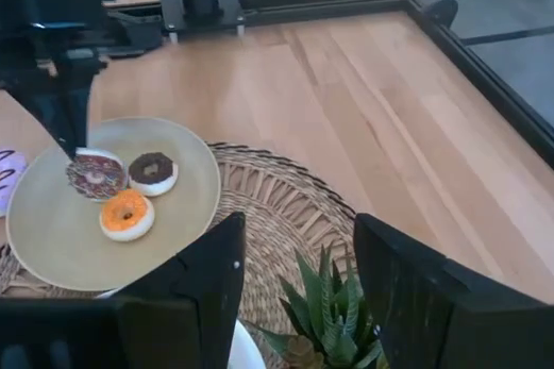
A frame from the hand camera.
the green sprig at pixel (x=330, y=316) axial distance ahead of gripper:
2.9 inches
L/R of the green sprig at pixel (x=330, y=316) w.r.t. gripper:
Right
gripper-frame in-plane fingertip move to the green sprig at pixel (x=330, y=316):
Right: 1.1 inches and down: 4.0 inches
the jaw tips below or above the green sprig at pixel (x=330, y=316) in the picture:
Above
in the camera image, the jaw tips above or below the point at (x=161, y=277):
Above
